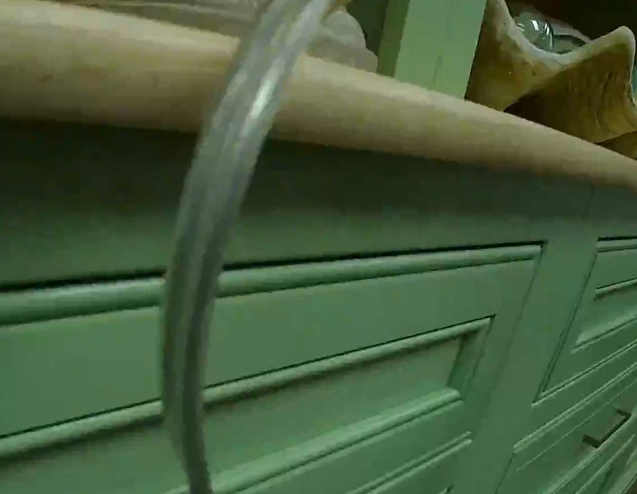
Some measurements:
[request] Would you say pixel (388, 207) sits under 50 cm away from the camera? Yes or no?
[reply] yes
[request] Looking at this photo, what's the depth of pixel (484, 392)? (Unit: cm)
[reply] 36 cm
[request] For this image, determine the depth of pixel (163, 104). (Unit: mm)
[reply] 104 mm
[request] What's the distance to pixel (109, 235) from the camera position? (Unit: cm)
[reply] 13 cm
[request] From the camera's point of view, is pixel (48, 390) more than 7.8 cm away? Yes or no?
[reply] yes
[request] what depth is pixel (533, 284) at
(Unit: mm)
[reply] 348 mm
